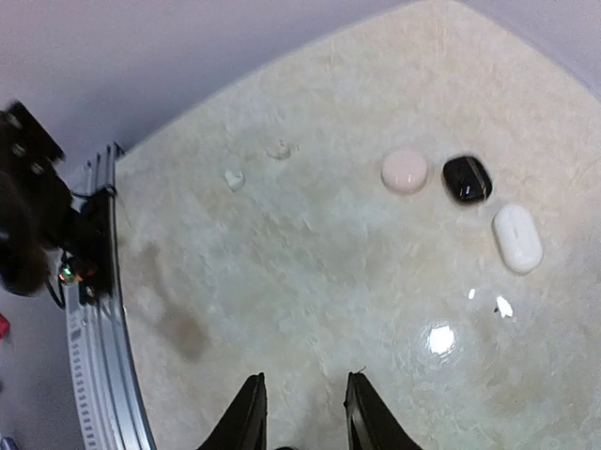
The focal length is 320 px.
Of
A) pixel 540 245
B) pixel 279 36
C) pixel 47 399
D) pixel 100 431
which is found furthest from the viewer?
pixel 279 36

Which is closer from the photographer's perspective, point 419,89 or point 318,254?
point 318,254

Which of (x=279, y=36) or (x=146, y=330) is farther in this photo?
(x=279, y=36)

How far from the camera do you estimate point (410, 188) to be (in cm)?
31.0

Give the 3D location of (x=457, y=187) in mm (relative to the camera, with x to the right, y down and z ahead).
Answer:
(152, -35, 287)

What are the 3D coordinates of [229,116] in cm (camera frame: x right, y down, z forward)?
(-10.8, -16.0, 45.5)

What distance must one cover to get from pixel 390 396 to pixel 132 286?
0.332 m

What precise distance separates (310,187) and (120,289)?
287mm

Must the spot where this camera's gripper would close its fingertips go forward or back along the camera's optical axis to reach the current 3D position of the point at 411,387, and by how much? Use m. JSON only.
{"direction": "forward", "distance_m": 0.145}

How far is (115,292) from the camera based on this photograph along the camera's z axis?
1.240 ft

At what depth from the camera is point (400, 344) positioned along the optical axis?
0.258m

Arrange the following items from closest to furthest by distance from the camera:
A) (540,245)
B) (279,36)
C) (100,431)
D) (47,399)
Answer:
(540,245) → (100,431) → (47,399) → (279,36)

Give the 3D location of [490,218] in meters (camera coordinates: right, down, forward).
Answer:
(0.186, -0.005, 0.278)

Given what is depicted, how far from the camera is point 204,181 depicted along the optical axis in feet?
1.352

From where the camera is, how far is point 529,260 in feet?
0.762

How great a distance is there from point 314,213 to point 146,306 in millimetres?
235

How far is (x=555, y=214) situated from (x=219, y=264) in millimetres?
367

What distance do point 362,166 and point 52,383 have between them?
1.813ft

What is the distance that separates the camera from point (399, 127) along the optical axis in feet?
1.168

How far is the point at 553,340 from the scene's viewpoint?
211mm

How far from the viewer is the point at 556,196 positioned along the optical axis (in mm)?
262

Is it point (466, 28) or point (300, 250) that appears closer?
point (300, 250)

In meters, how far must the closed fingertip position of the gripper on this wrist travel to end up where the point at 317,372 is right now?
0.194

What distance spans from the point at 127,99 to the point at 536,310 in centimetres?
64.7

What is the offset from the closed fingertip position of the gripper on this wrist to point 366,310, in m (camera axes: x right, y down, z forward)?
(0.058, 0.027, 0.187)

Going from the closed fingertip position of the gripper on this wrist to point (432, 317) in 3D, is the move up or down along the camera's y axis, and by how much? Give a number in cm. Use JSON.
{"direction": "down", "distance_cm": 3.0}

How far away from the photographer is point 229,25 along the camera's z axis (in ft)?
1.473
